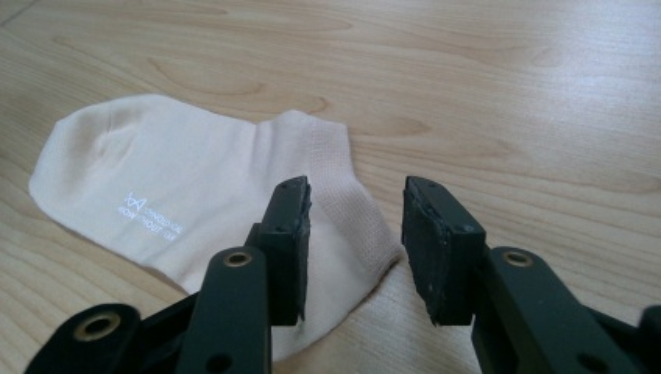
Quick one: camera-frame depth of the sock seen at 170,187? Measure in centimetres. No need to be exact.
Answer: 16 centimetres.
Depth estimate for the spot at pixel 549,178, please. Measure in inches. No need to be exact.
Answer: 5 inches.
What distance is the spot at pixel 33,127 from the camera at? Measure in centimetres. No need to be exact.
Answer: 21 centimetres.
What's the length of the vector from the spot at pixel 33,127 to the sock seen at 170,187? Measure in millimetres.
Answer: 127 millimetres.
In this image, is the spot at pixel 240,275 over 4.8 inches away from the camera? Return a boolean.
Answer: False
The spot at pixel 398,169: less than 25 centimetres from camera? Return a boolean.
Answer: True
